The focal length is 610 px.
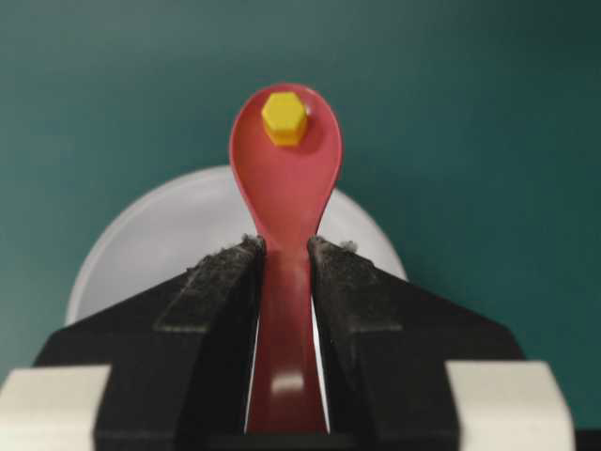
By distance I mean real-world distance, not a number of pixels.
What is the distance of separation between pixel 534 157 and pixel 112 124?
0.266 m

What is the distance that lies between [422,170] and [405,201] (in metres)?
0.025

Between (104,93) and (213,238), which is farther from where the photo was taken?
(104,93)

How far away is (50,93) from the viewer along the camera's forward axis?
391 mm

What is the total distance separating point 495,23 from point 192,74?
21.4 cm

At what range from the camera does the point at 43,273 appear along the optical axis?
34.2 centimetres

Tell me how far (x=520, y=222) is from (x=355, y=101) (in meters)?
0.128

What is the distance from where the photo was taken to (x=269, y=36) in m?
0.415

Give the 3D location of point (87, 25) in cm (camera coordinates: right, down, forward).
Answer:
(-14.2, -14.2, 41.4)

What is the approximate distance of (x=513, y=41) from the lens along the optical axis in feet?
1.381

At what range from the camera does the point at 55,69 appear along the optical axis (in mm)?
399

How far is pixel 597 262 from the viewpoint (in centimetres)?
35.4

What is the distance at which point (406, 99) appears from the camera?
39.8 cm

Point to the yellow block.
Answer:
(285, 118)

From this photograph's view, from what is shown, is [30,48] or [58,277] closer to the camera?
[58,277]

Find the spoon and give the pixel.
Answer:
(286,197)

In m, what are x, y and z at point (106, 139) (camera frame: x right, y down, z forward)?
(-0.118, -0.059, 0.378)

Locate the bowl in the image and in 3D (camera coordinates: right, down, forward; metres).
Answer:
(170, 235), at (-0.064, 0.001, 0.308)

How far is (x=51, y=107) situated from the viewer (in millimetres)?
387
